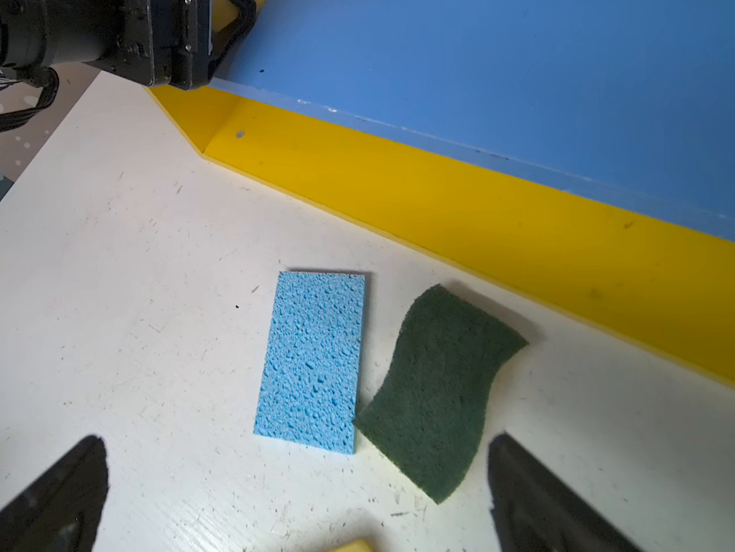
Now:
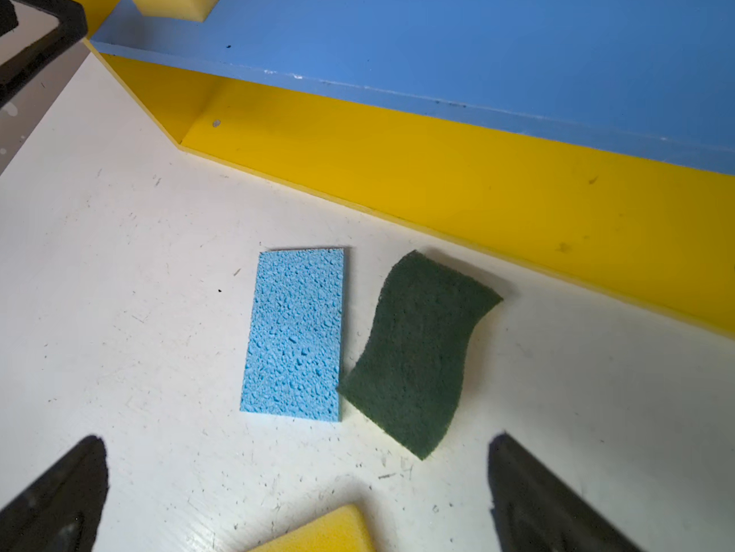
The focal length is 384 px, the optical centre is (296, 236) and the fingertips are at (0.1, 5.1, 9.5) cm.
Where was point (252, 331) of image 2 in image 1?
[269, 352]
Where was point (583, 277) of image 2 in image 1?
[613, 326]
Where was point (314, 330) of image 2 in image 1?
[332, 357]
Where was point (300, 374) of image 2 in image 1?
[316, 401]
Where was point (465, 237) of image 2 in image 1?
[491, 274]
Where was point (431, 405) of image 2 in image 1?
[449, 447]
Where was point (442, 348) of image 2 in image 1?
[463, 390]
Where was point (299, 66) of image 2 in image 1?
[334, 97]
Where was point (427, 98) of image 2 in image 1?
[467, 146]
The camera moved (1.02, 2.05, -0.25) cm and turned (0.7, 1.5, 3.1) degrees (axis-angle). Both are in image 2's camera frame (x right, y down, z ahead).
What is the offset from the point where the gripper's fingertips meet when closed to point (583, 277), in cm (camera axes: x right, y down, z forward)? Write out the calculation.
Match in image 1: (613, 326)
Lens distortion: small, but non-square pixels can throw off triangulation
Estimated depth ~ 24.9 cm
Right of the camera ~ 18.6 cm
Down from the camera ~ 2.5 cm
From the fingertips = (right, down, depth) - fingertips = (18.6, 2.5, 24.9) - (0.1, 5.1, 9.5) = (18.5, -2.6, 15.4) cm
Is that point where the fingertips would close? no
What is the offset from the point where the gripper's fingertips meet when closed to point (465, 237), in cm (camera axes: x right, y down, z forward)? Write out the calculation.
Match in image 1: (491, 274)
Lens distortion: small, but non-square pixels can throw off triangulation
Estimated depth ~ 28.5 cm
Right of the camera = (x - centre x) * depth / focal length = (465 - 296) * 28.5 / 384 = 12.5 cm
Down from the camera = (y - centre y) * depth / focal length = (237 - 236) * 28.5 / 384 = 0.1 cm
From the fingertips = (right, down, depth) - fingertips = (12.5, 0.1, 28.5) - (0.1, 5.1, 9.5) = (12.4, -5.0, 19.0) cm
Is that point where the fingertips would close? no
